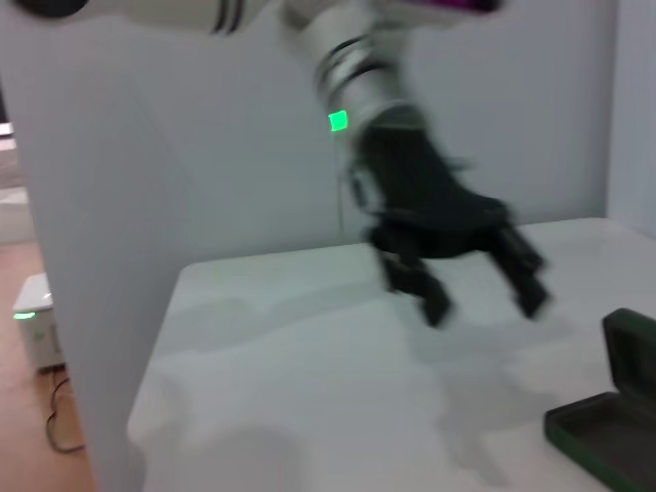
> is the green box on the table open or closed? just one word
open
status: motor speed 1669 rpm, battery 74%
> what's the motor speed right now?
the motor speed is 1669 rpm.
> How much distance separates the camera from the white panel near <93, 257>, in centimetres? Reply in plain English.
The white panel near <93, 257> sits 81.5 centimeters from the camera.
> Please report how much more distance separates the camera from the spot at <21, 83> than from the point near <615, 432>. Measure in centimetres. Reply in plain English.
Taking the point near <615, 432> as the reference, the spot at <21, 83> is farther away by 32.6 centimeters.
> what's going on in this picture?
a blurry robot arm with a black gripper hangs over a white table with an open dark green box on the right.
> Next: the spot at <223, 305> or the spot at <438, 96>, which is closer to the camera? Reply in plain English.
Between the spot at <223, 305> and the spot at <438, 96>, the lens is nearest to the spot at <223, 305>.
